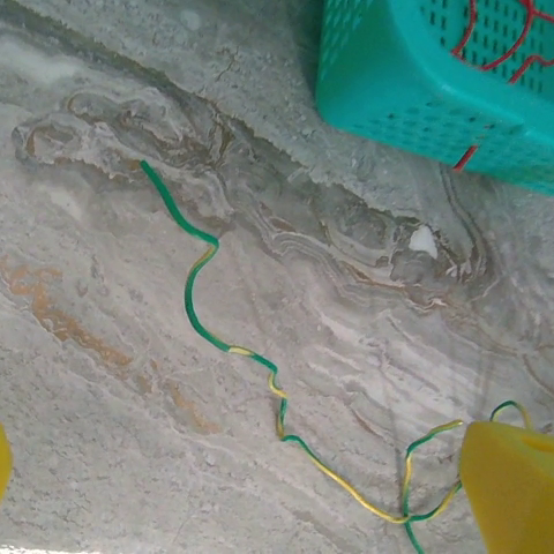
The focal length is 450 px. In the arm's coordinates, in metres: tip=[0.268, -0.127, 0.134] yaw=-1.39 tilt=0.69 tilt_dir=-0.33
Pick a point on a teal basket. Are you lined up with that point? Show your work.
Teal basket: pixel (391, 85)
Going straight down, the gripper lands at: (134, 391)
Error right in the image: about 0.084 m
Error up in the image: about 0.123 m
Image right, in the arm's axes = (cos(yaw), sin(yaw)) = (cos(-1.39), sin(-1.39)) = (0.180, -0.984)
Image up, in the arm's axes = (-sin(yaw), cos(yaw)) = (0.984, 0.180)
Move = error right * image right + error up * image up = 0.084 * (0.180, -0.984) + 0.123 * (0.984, 0.180) = (0.136, -0.061) m
Goal = tip + move = (0.268, -0.127) + (0.136, -0.061) = (0.404, -0.188) m
Length of the move = sqrt(0.136^2 + (-0.061)^2) = 0.149 m
Lined up (within 0.02 m)? 0.149 >= 0.02, so no
